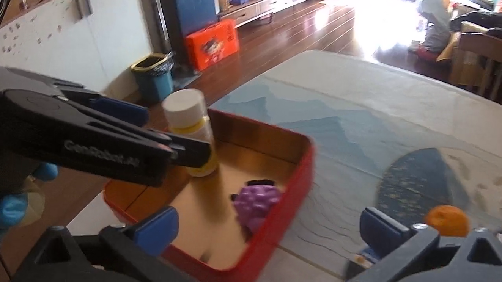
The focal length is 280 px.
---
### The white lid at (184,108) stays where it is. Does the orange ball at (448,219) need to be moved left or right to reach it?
Left.

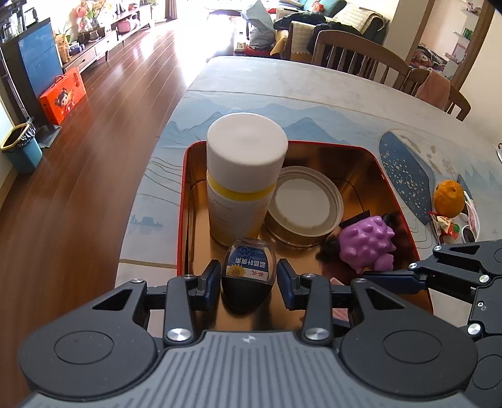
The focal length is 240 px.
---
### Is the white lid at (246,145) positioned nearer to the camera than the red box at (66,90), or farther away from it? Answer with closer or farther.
Closer.

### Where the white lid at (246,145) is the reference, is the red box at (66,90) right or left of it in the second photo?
Left.

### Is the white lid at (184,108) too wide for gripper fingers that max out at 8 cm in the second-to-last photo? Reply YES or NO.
NO.

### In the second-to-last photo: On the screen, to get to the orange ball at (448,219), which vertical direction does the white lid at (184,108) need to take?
Down.

